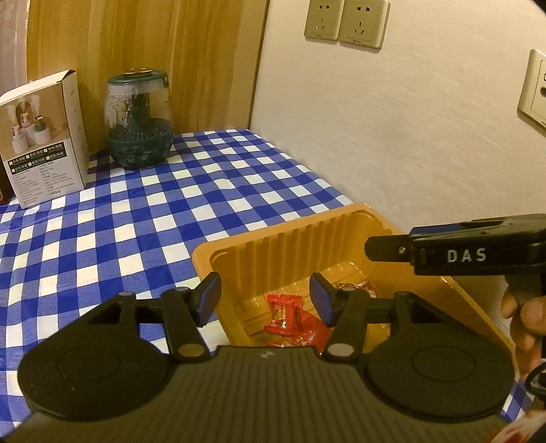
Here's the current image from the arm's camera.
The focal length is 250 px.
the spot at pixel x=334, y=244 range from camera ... 10.8 inches.
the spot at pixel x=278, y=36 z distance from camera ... 17.6 inches.
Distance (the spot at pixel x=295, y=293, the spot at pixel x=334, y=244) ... 2.7 inches.
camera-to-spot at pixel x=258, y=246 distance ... 8.7 inches.
